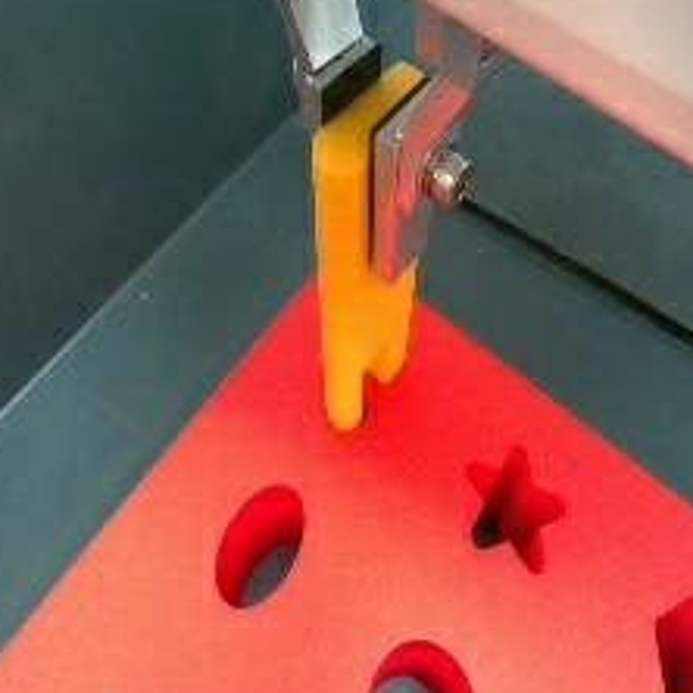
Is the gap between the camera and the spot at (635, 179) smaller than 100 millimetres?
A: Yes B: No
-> B
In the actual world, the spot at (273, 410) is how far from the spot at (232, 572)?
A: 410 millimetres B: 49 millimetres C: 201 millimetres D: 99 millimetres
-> B
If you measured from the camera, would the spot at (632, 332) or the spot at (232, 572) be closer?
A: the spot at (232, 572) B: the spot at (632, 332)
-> A
